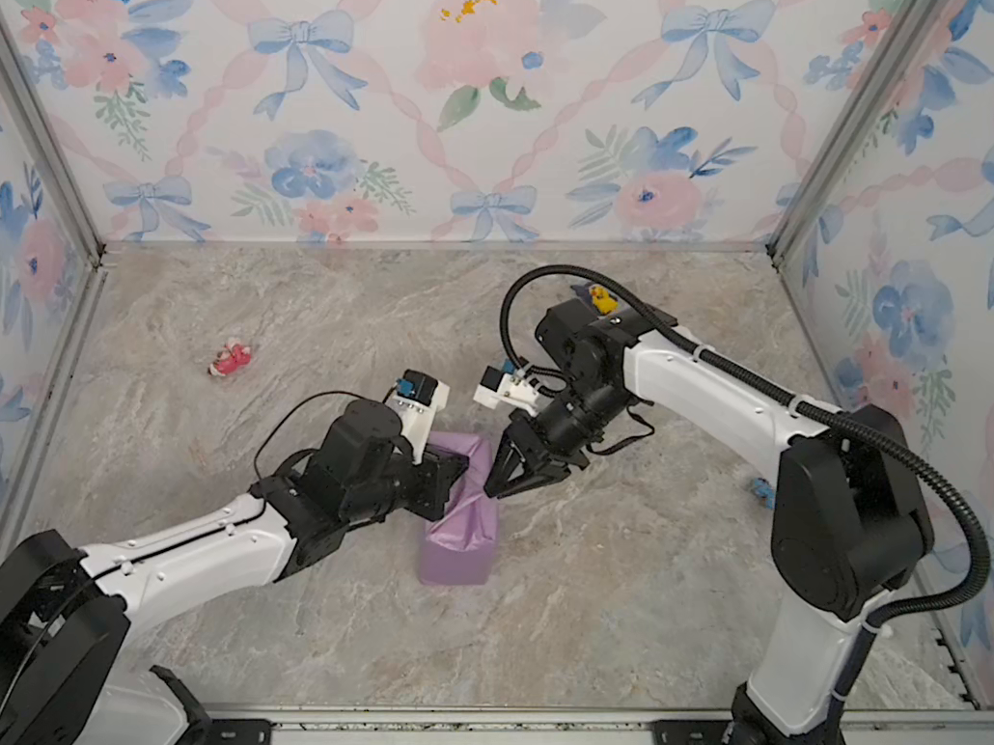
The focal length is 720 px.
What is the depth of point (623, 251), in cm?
126.8
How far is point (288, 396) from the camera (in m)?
1.059
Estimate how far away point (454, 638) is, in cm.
84.1
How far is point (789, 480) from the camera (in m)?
0.503
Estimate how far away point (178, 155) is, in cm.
114.4
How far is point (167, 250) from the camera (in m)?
1.245
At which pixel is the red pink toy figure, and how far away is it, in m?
(232, 356), 1.062 m
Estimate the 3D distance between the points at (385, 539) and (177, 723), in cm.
34.6
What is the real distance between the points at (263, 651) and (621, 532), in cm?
46.5
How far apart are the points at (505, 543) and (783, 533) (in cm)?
43.0
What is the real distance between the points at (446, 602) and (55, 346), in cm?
74.8
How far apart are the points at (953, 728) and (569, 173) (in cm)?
86.0
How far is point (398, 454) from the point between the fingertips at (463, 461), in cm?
10.9
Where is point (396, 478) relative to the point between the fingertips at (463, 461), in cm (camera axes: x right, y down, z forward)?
-7.8, -0.4, -10.9
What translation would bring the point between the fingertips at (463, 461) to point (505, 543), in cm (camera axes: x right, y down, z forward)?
6.0, 11.9, 7.8
